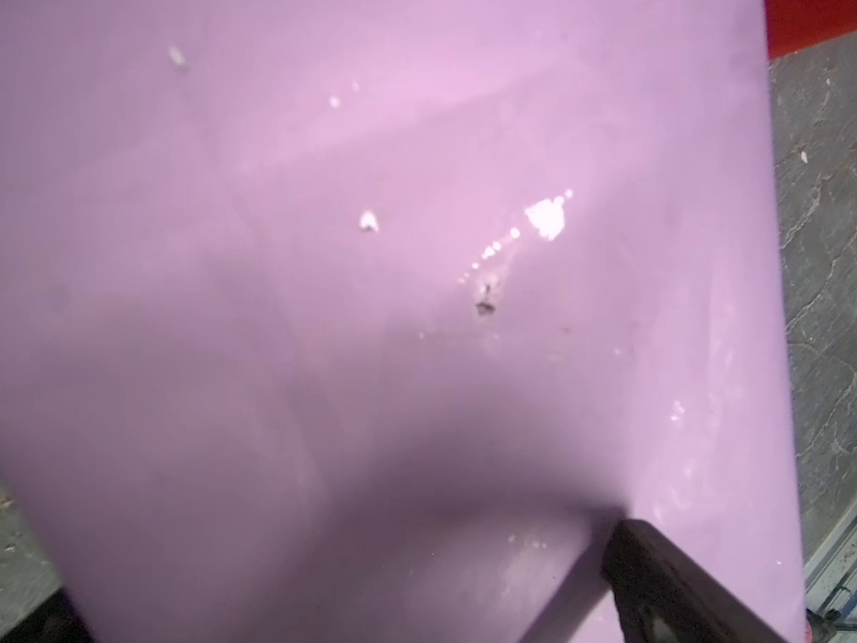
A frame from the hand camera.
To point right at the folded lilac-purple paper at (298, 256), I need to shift 0.9 centimeters to the left and 6.8 centimeters up.
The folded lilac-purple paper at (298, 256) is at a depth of 5.1 centimeters.
